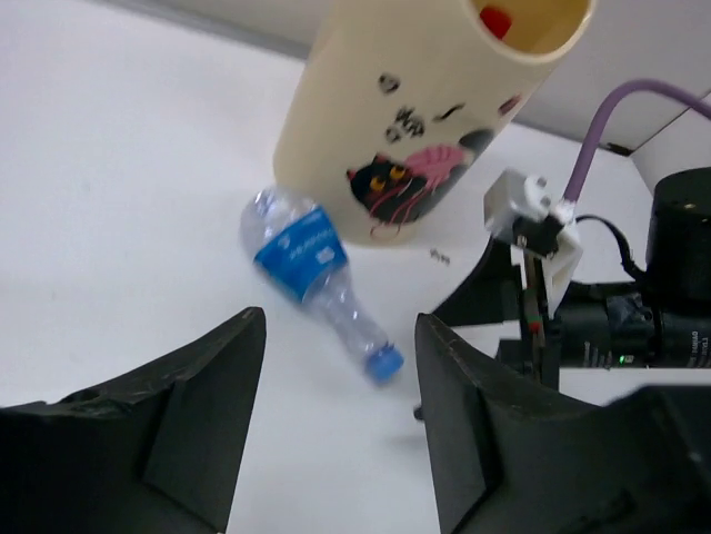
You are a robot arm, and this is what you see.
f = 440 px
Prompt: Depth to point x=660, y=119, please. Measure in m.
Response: 0.858 meters

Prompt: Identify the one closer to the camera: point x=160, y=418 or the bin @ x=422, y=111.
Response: Point x=160, y=418

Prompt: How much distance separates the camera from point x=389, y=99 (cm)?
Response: 33.9 centimeters

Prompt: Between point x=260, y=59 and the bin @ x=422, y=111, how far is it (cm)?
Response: 34.7 centimeters

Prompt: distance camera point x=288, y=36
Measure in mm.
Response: 624 millimeters

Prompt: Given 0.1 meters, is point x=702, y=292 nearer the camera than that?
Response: No

